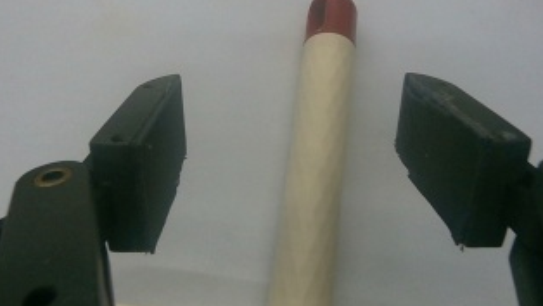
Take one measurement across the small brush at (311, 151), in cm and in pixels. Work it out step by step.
Actual size ≈ 2.2 cm
Edges: (291, 150), (344, 155)
Size in the image = √((344 − 291)² + (155 − 150)²) = 53 px
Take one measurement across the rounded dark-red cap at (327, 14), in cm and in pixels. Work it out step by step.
Actual size ≈ 2.3 cm
Edges: (308, 12), (354, 19)
Size in the image = √((354 − 308)² + (19 − 12)²) = 47 px
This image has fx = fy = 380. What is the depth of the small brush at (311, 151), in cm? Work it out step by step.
Depth = focal length × actual size / size in the image = 380 × 2.2 / 53 = 15.8 cm
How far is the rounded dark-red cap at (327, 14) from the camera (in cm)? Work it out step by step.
Depth = focal length × actual size / size in the image = 380 × 2.3 / 47 = 18.6 cm
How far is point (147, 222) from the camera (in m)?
0.074
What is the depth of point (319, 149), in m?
0.154
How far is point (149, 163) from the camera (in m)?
0.075
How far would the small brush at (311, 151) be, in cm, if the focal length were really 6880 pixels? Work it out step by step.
Depth = focal length × actual size / size in the image = 6880 × 2.2 / 53 = 285.6 cm
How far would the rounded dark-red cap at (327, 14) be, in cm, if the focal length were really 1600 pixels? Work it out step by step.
Depth = focal length × actual size / size in the image = 1600 × 2.3 / 47 = 78.3 cm
